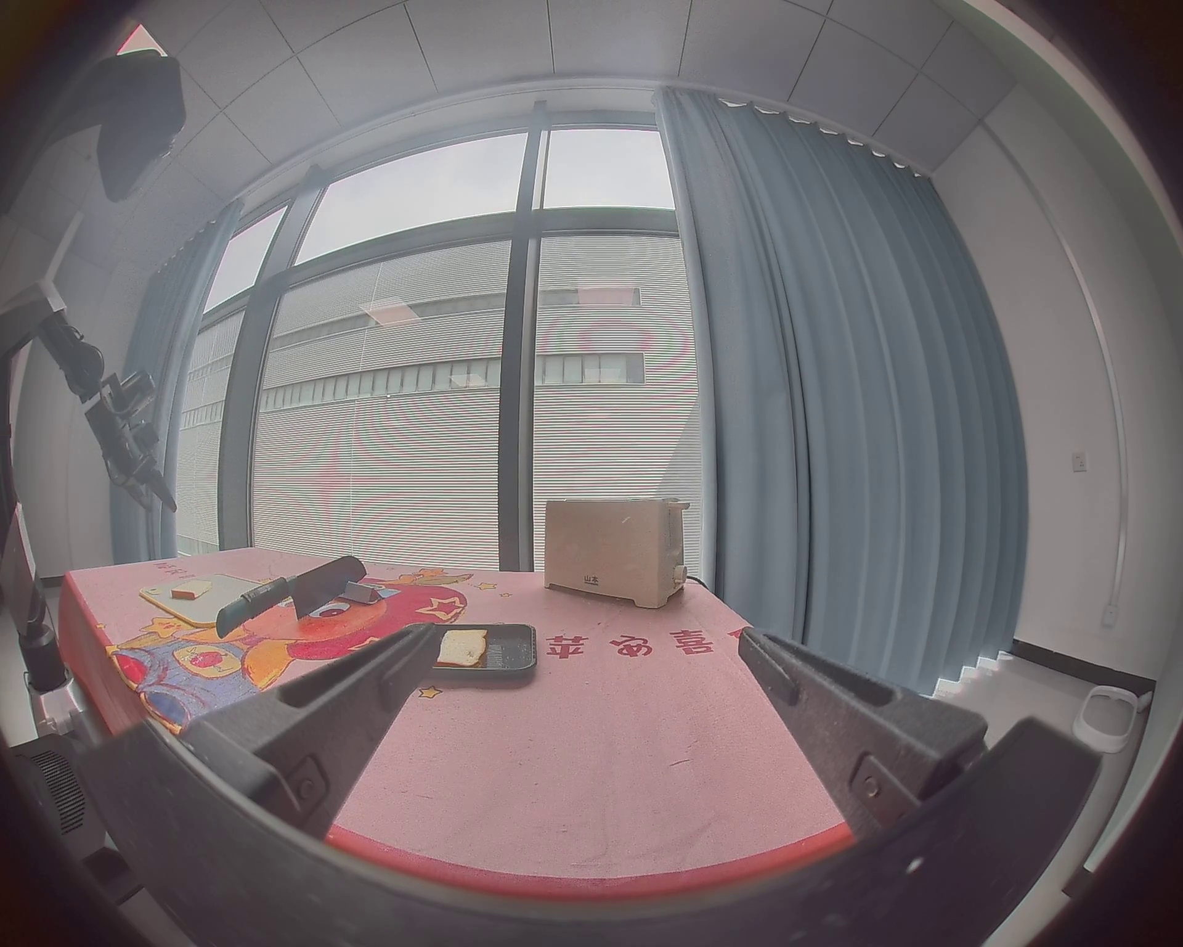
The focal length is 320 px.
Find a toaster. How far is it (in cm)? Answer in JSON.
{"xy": [613, 550], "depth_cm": 48.9}
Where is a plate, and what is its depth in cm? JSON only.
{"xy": [516, 665], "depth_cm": 28.1}
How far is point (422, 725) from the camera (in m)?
0.183
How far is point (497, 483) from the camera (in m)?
0.964
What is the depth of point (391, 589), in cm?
50.0
